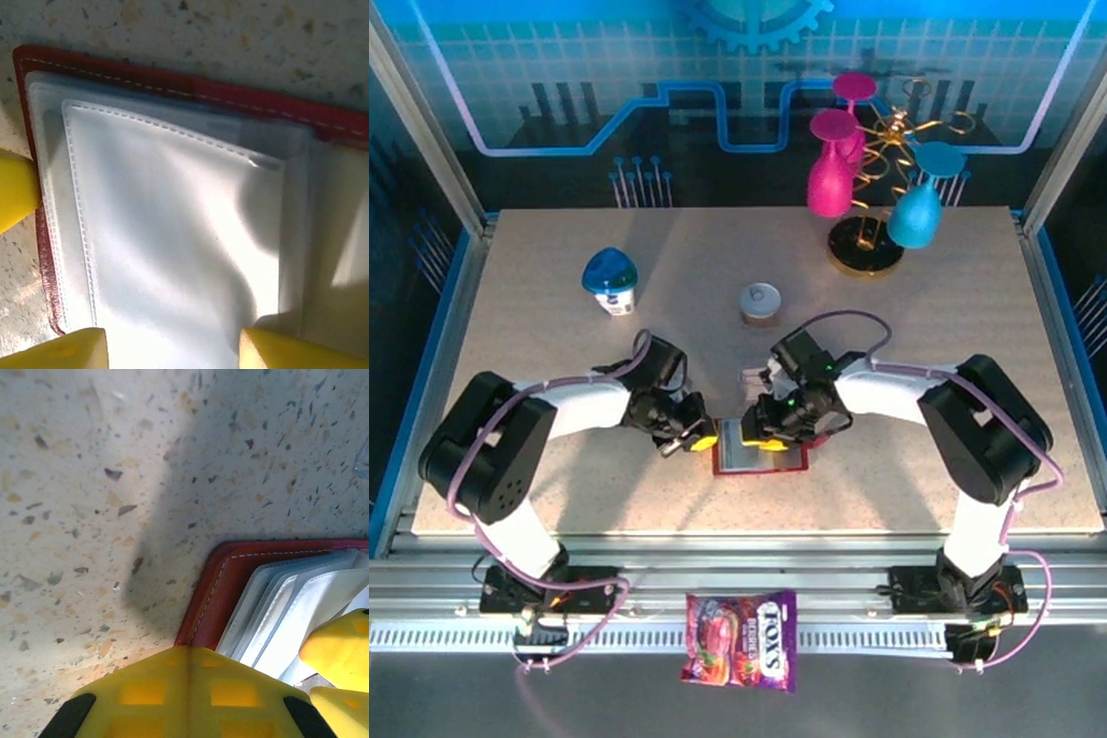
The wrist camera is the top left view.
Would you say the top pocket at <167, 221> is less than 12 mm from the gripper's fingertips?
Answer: nope
